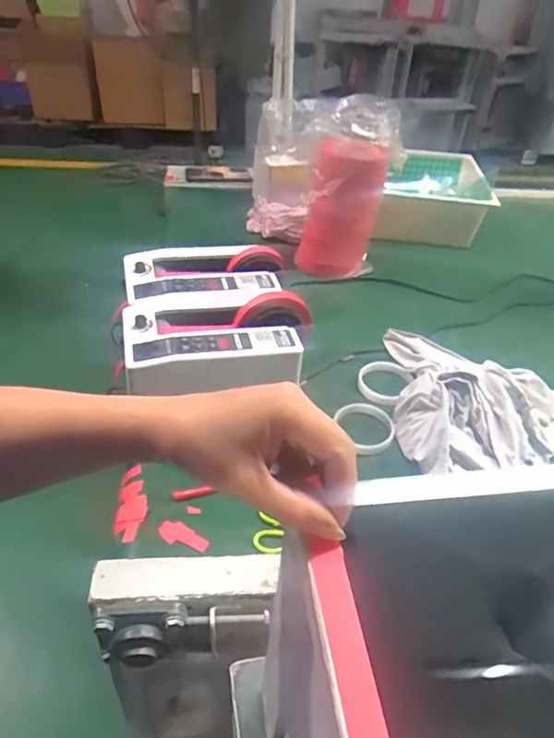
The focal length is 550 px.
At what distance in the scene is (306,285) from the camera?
1.104 metres

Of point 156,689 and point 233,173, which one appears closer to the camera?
point 156,689

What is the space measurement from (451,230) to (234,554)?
0.886 metres

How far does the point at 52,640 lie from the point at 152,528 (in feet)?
3.165

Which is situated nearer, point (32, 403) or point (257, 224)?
point (32, 403)

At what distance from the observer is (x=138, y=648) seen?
0.549m

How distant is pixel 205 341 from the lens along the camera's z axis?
655mm

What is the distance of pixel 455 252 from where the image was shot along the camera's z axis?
121.0 cm

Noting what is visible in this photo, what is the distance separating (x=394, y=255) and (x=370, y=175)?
0.951ft

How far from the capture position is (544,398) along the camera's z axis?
0.803 meters

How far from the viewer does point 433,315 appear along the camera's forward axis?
1.180 metres

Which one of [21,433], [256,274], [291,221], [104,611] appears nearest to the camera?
[21,433]

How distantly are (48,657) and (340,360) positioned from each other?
3.538ft

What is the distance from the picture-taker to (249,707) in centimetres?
50.0

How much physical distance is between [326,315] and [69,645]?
1.017m

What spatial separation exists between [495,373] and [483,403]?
0.048 meters

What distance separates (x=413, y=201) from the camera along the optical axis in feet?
3.749

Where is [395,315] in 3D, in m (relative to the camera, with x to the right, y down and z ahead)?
(0.256, -0.115, 1.185)

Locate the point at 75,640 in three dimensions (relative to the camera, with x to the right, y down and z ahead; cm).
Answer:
(-49.3, 66.5, 134.3)

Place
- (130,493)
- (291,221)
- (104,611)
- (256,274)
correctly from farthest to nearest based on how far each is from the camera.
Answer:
(291,221) → (256,274) → (130,493) → (104,611)

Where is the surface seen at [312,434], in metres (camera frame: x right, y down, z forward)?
(0.017, 0.031, 0.260)

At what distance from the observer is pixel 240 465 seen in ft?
0.846

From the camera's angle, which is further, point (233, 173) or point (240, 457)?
point (233, 173)
